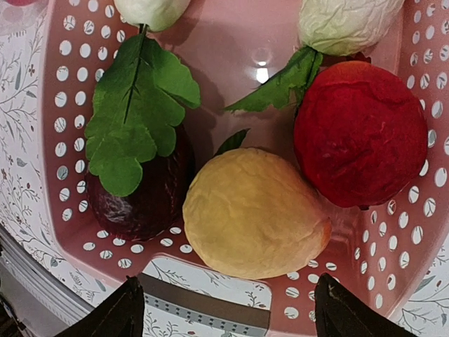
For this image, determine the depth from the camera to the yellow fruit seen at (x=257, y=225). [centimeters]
9.9 cm
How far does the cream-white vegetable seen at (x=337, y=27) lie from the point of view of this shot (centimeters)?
9.5 cm
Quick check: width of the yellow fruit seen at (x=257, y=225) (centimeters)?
6.3 cm
